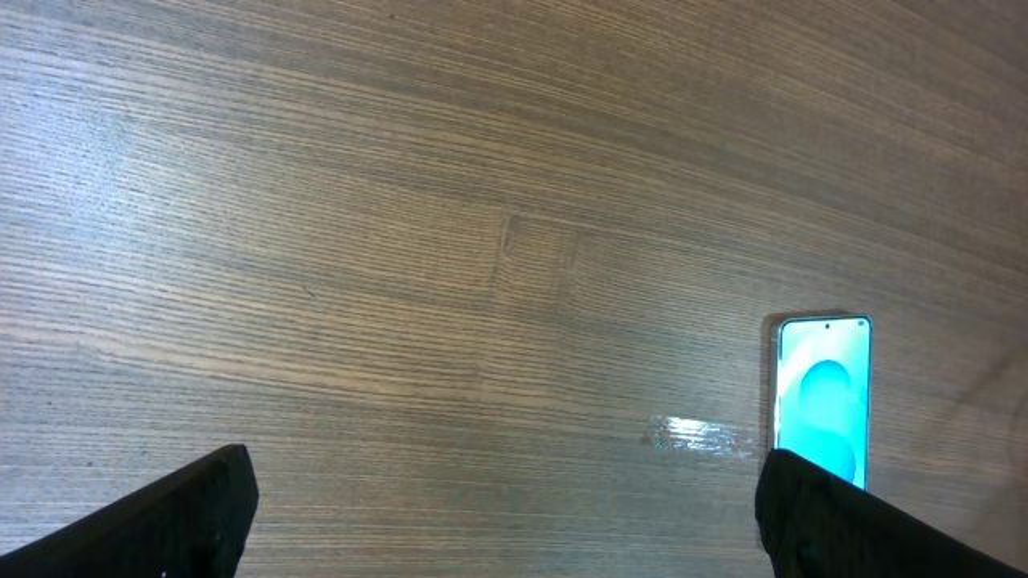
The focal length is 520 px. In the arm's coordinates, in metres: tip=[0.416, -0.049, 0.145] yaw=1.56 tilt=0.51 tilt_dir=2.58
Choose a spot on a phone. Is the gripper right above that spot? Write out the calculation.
Phone: pixel (823, 368)
Going straight down, the gripper lands at: (418, 351)
Offset right in the picture ≈ 0.237 m
Offset up in the picture ≈ -0.016 m
Picture right, in the arm's axes = (cos(yaw), sin(yaw)) = (cos(1.56), sin(1.56)) = (0.011, 1.000)
Picture up, in the arm's axes = (-sin(yaw), cos(yaw)) = (-1.000, 0.011)
Move = offset right × picture right + offset up × picture up = 0.237 × (0.011, 1.000) + (-0.016) × (-1.000, 0.011) = (0.019, 0.237) m
New position = tip + move = (0.416, -0.049) + (0.019, 0.237) = (0.435, 0.188) m
Distance to move = √(0.019² + 0.237²) = 0.238 m
Lined up (within 0.02 m)? 0.238 ≥ 0.02, so no
